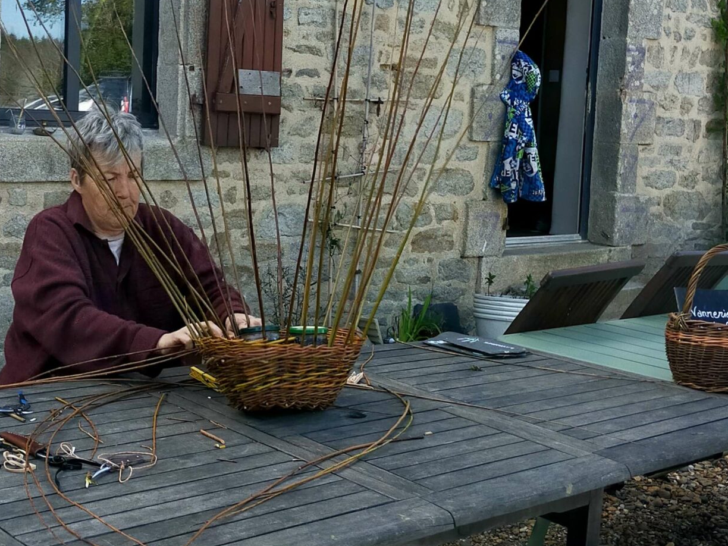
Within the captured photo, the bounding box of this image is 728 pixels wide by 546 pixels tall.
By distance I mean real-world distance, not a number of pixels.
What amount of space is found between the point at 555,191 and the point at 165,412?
5.79m

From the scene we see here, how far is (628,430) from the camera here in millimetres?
2636

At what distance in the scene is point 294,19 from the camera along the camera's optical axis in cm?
594

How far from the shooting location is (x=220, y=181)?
586cm

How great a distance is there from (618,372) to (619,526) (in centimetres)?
110

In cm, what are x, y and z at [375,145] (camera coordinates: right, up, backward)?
(5, 55, -529)

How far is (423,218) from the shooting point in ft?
21.7

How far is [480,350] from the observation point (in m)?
3.41

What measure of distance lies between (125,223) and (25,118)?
9.34ft

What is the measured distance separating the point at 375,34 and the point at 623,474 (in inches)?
170

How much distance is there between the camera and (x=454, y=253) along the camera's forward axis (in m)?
6.85

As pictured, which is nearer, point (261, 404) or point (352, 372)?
point (261, 404)

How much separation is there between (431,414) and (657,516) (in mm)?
1936

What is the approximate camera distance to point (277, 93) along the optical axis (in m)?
5.83

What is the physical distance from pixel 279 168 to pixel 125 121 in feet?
8.88

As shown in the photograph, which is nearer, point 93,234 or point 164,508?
point 164,508

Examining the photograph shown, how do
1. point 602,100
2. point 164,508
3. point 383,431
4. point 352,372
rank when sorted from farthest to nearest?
point 602,100 > point 352,372 > point 383,431 > point 164,508

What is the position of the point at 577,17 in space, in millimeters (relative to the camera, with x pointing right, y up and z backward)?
(1369, 1639, -7945)

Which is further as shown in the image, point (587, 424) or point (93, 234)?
point (93, 234)

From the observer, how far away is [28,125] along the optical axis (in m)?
5.32

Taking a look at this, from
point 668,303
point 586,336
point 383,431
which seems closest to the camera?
point 383,431

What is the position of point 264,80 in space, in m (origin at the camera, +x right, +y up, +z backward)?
(-0.47, 0.91, -5.82)

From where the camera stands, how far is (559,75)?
8183mm
